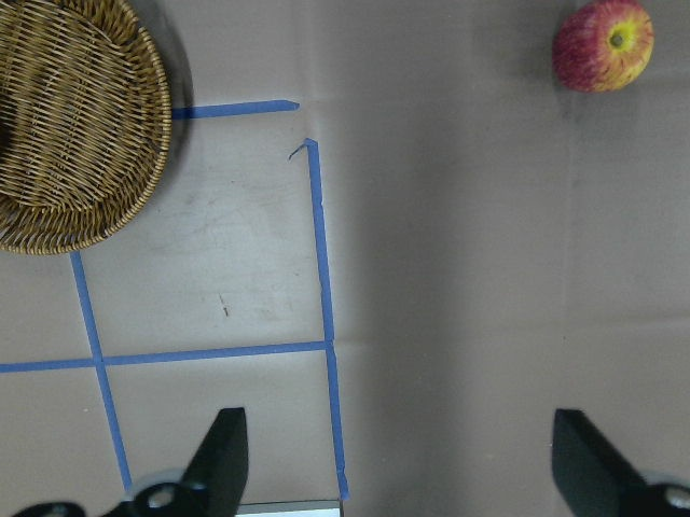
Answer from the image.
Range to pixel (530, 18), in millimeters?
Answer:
That's 435 mm.
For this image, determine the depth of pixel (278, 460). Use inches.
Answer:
Approximately 21.2 in.
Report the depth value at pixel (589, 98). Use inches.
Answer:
About 17.8 in.
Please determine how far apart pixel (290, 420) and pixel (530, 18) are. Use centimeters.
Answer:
~45.0 cm
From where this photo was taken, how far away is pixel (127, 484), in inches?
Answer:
About 21.4 in.
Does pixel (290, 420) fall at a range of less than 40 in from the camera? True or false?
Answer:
true
